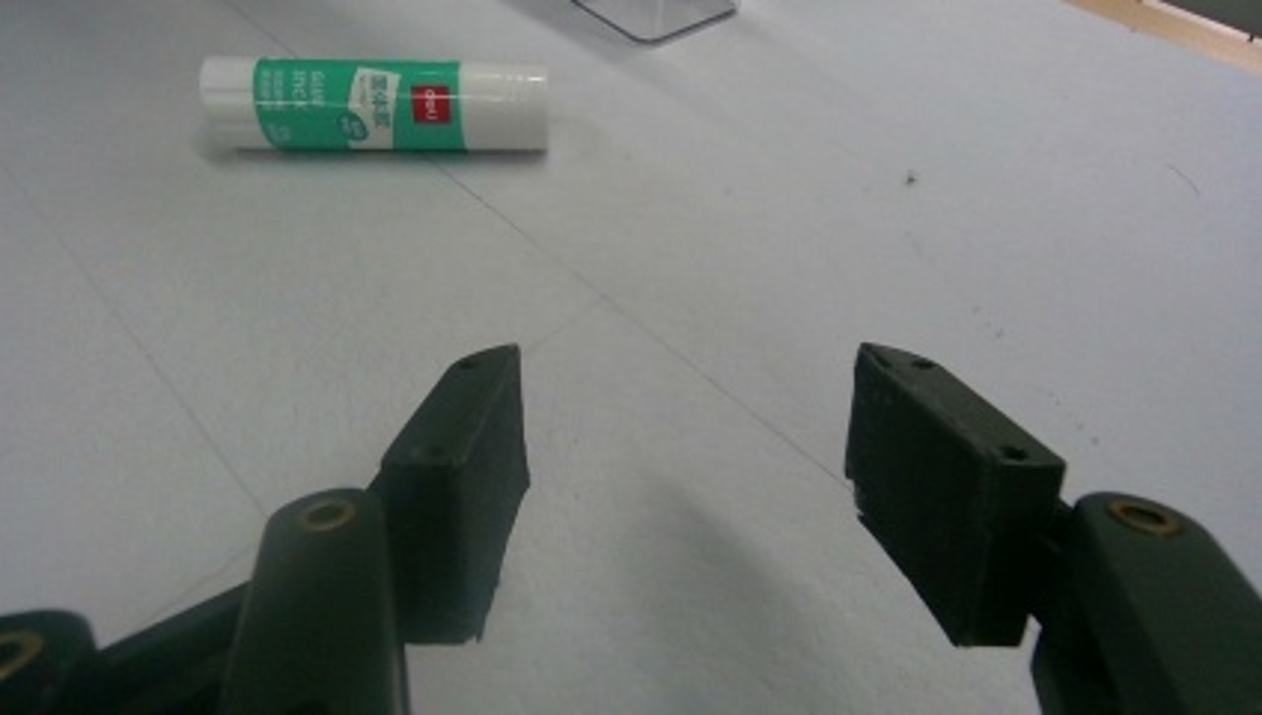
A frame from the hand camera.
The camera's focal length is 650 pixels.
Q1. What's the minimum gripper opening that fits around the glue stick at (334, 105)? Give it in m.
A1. roughly 0.024 metres

